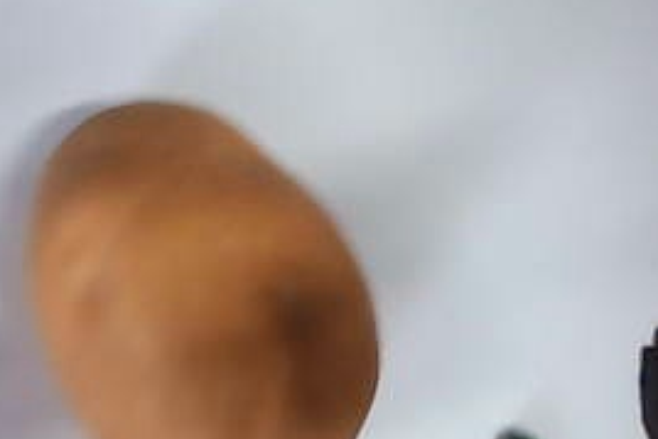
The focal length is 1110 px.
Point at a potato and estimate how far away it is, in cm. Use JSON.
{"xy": [205, 320], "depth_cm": 20.3}
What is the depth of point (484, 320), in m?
0.285
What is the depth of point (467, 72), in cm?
30.4
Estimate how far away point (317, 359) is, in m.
0.206
